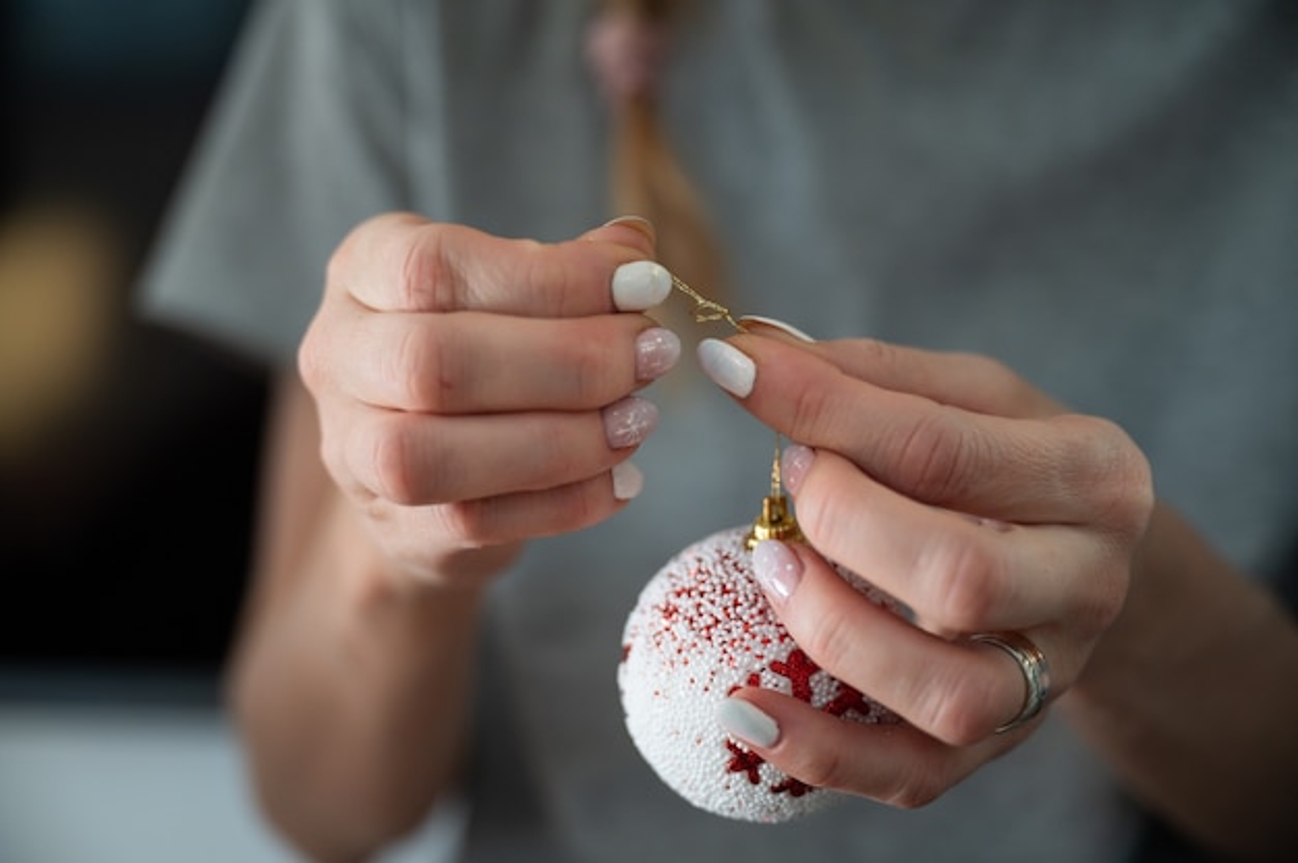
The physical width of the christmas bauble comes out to 2 in.
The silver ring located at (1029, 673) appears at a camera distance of 13 in.
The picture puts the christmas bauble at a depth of 13 in.
